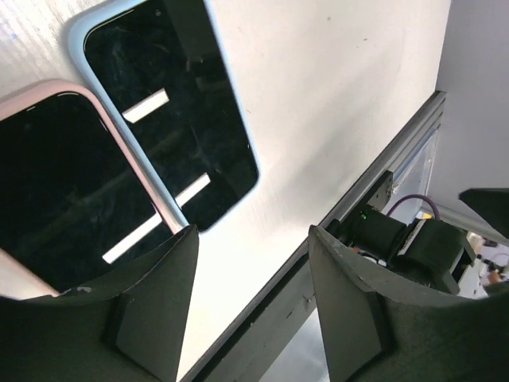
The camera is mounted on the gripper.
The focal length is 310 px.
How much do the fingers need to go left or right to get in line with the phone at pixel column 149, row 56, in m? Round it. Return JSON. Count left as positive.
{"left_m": 0.05}
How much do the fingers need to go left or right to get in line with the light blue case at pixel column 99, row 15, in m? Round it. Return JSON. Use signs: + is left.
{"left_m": 0.07}
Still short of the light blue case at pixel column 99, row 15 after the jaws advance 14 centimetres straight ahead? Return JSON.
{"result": false}
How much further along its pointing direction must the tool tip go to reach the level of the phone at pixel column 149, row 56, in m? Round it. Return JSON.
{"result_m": 0.07}
